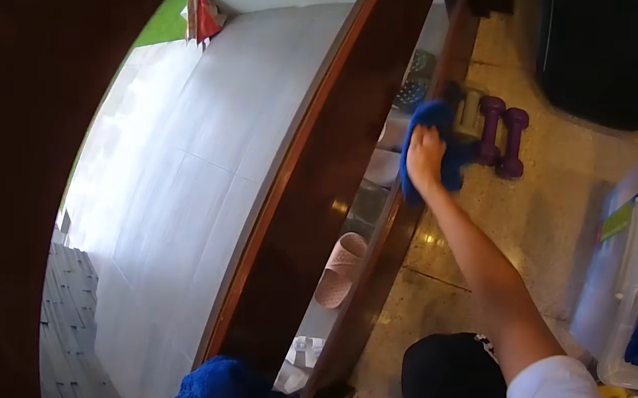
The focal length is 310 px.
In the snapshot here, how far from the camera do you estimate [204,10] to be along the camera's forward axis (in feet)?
5.012

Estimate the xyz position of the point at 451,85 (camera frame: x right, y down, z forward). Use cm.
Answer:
(31.0, -26.3, 64.5)

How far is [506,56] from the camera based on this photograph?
691 mm

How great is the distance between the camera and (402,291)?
69.3 cm

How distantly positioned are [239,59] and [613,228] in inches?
62.64

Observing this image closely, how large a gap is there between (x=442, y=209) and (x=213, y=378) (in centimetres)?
36.4

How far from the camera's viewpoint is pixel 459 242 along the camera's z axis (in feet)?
1.295

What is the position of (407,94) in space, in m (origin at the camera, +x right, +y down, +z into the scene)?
(0.269, -0.318, 0.884)

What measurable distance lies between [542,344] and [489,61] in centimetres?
75.7

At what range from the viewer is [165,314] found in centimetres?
123.8

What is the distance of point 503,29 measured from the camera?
2.327 feet

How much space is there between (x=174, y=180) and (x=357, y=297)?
121.5 cm

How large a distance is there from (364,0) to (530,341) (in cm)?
41.6

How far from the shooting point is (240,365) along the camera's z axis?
0.259 m

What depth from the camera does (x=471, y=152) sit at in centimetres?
65.1

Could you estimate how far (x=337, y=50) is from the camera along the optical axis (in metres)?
0.296

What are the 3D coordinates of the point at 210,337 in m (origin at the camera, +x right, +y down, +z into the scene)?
(-0.110, 0.141, 0.277)
